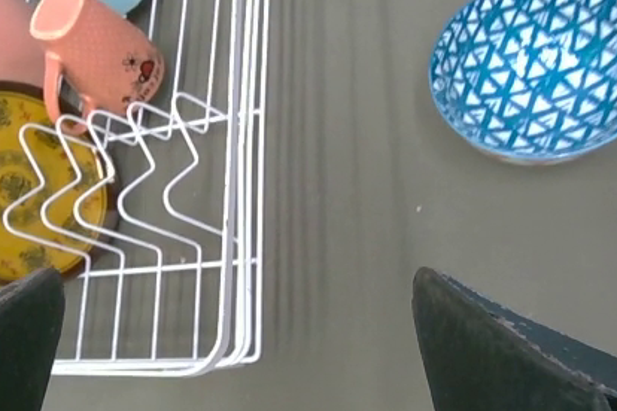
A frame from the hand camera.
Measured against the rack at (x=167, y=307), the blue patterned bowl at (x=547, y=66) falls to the right in the image.
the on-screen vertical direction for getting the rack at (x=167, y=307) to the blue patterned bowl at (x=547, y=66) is up
